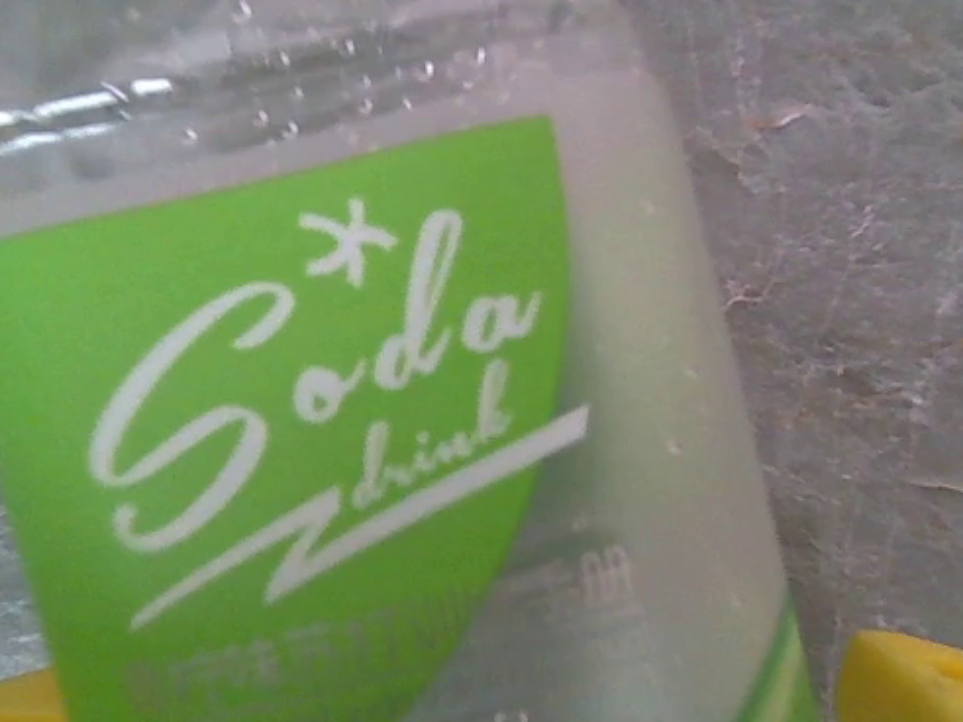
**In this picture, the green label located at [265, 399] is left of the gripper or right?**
left

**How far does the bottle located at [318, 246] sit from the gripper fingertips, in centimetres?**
7

